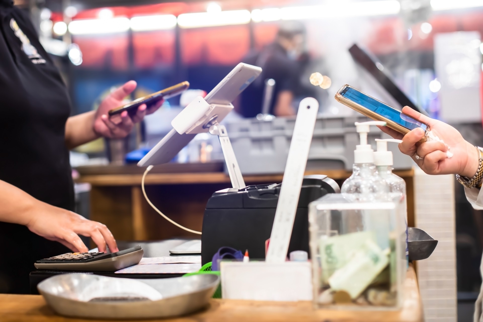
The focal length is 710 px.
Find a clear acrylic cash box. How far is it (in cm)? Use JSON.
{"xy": [358, 252], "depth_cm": 92.5}
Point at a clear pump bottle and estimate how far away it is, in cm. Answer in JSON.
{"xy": [391, 178], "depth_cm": 113.0}
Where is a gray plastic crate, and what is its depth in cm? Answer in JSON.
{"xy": [322, 152], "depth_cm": 224.0}
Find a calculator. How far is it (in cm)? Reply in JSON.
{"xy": [92, 260], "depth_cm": 113.6}
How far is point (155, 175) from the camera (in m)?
2.394
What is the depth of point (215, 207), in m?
1.128
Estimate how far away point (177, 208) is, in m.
2.530
